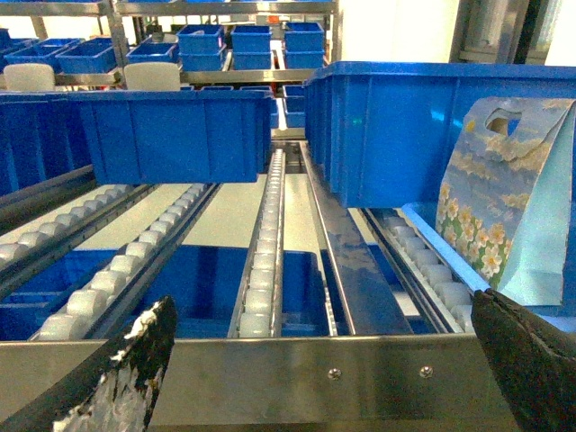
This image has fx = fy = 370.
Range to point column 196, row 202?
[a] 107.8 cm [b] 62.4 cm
b
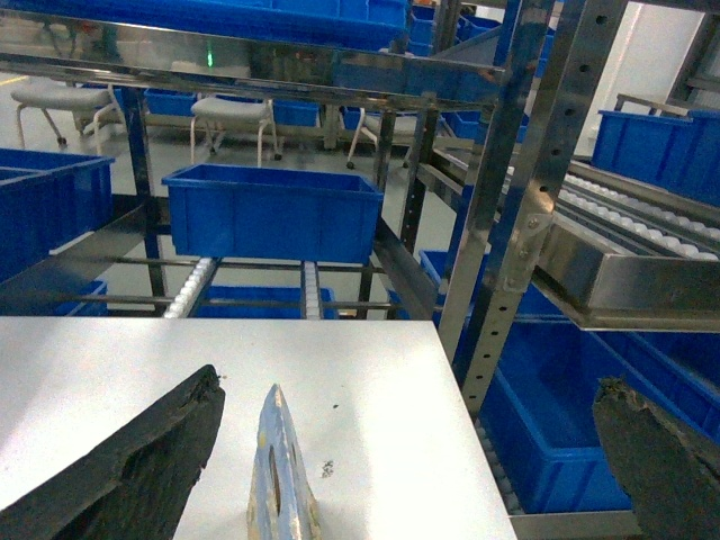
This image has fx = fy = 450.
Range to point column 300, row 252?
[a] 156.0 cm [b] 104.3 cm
b
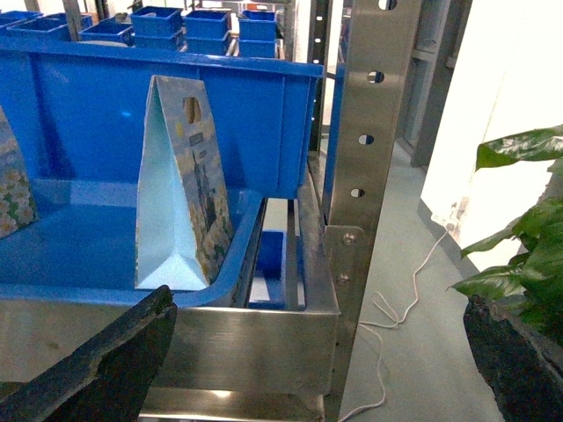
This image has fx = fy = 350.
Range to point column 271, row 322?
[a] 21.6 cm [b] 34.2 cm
a
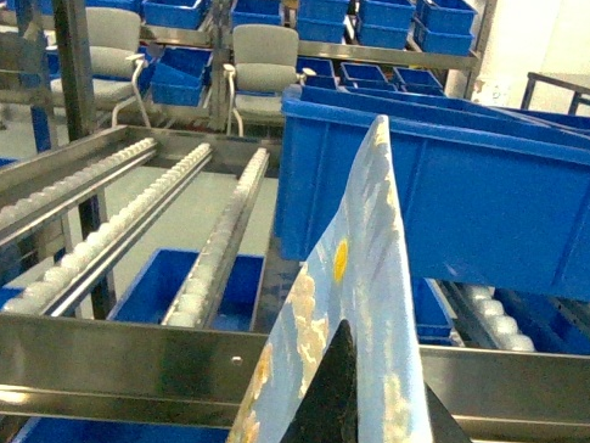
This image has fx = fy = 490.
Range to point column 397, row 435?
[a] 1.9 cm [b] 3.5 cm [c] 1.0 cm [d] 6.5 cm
d
